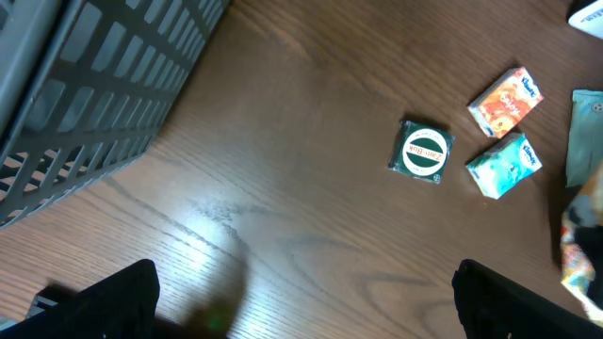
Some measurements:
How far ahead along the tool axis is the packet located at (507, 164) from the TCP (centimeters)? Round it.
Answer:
The packet located at (507, 164): 26 centimeters.
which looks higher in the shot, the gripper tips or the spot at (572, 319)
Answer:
The gripper tips are higher in the shot.
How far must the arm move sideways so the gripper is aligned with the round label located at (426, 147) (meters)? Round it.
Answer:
Best guess: 0.15 meters to the right.
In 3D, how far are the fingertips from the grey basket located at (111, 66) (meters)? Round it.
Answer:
0.16 meters.
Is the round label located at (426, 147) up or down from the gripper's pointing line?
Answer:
For pointing at the round label located at (426, 147), the required vertical shift in gripper coordinates is down.
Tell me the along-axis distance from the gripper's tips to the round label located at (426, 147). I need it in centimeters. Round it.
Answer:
About 27 centimeters.
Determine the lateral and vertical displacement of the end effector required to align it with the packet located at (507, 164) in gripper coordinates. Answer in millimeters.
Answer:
Aligning the claw with the packet located at (507, 164) in the gripper's frame takes 246 millimeters to the right and 83 millimeters down.
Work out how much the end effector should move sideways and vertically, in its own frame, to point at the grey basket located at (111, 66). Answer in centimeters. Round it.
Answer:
Shift 11 centimeters to the left and 5 centimeters up.
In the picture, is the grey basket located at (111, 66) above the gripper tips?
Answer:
Yes.
